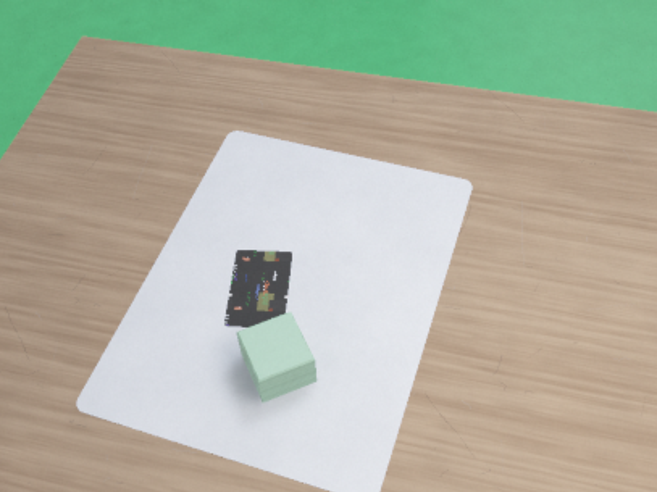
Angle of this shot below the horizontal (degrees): 51
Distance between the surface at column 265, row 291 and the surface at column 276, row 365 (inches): 4.3
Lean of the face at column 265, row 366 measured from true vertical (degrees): 89
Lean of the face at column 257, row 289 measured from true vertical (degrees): 90
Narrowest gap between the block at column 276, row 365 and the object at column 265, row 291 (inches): 0.4
